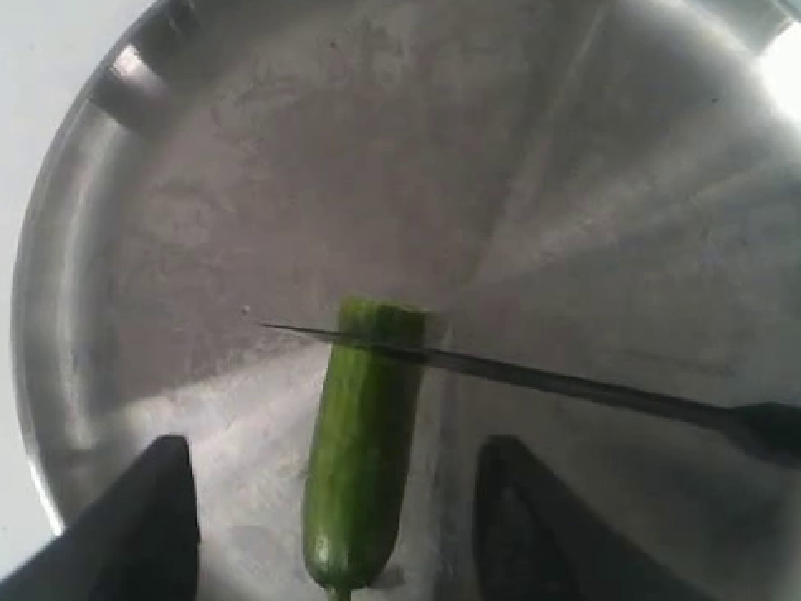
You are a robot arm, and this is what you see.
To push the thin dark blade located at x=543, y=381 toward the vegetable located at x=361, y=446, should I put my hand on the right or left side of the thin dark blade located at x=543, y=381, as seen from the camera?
Right
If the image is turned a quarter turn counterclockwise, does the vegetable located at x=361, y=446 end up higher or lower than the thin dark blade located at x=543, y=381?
Lower
